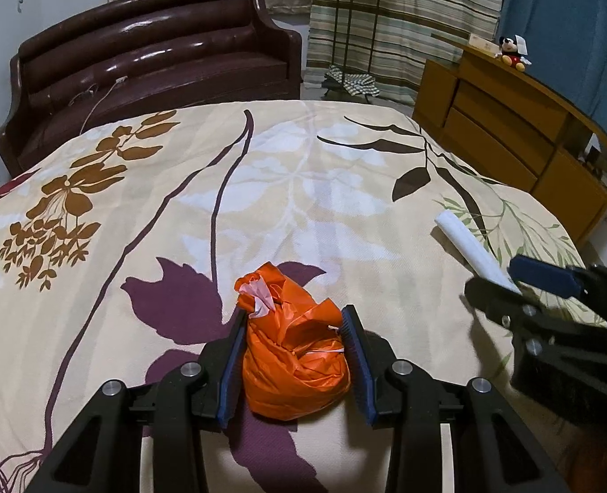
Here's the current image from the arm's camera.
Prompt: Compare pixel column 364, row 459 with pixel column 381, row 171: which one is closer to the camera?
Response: pixel column 364, row 459

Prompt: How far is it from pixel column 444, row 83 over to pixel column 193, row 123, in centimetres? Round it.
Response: 158 centimeters

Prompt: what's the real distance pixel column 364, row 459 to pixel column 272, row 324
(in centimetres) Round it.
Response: 7 centimeters

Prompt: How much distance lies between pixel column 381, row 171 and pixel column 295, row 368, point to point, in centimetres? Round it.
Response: 19 centimeters

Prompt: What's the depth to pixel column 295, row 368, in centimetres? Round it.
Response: 8 centimeters

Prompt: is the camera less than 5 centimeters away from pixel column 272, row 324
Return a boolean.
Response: false

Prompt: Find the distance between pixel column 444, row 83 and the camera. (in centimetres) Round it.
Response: 124 centimeters

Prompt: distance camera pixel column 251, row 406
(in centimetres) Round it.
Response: 9 centimeters

